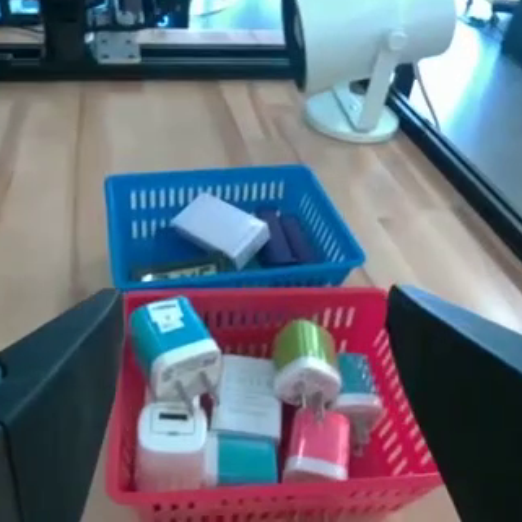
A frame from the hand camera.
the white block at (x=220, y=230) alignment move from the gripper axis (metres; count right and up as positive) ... [-0.008, -0.073]
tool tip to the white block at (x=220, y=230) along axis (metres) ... 0.238
